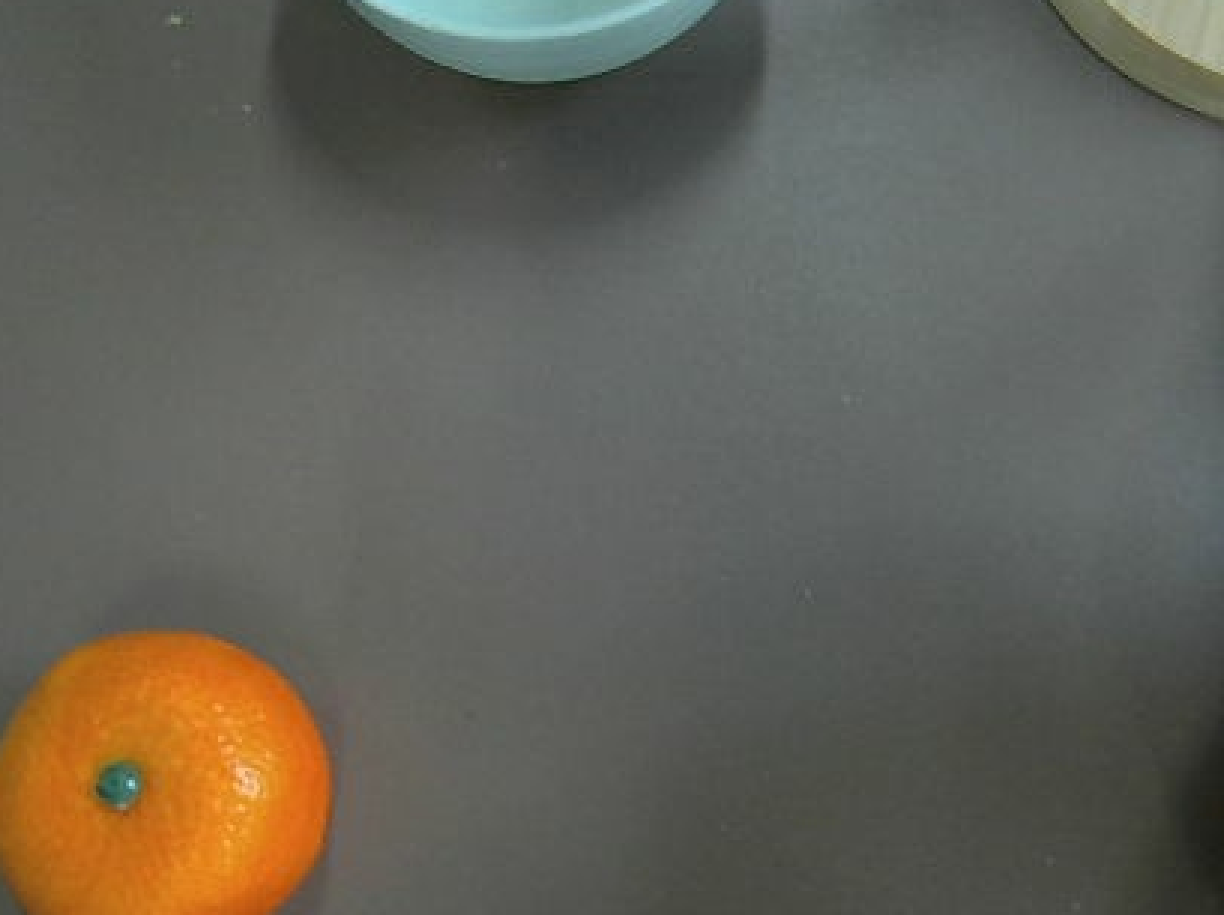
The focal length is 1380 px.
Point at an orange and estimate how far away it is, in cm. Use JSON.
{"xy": [160, 772], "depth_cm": 28.7}
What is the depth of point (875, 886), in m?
0.32
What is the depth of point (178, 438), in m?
0.36
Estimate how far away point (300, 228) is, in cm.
37.5
